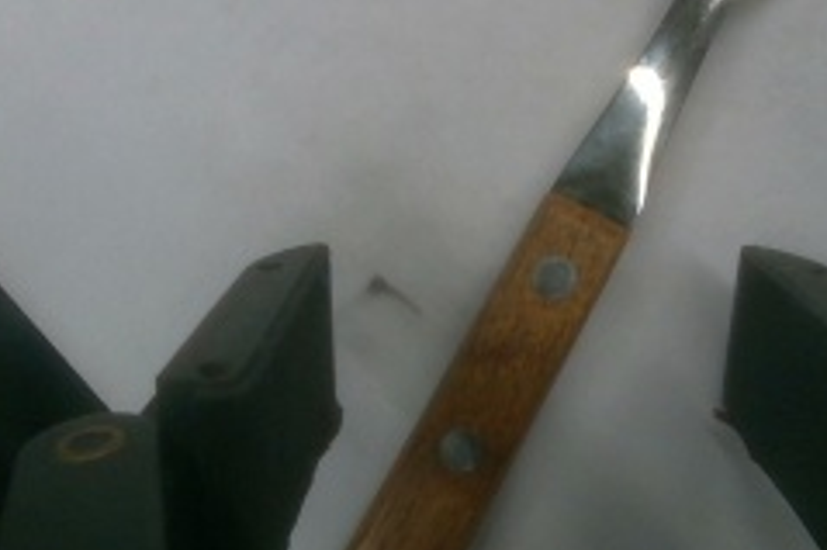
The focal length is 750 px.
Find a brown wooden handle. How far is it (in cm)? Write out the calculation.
Location: (416, 530)
Edges: (420, 421), (505, 467)
Size in pixels = √((505 − 420)² + (467 − 421)²) = 97 px
Physical size ≈ 1.3 cm
Distance from the camera = focal length × physical size / size in pixels = 750 × 1.3 / 97 = 10.1 cm
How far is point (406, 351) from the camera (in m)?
0.119
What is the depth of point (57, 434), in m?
0.067
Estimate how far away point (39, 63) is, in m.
0.129
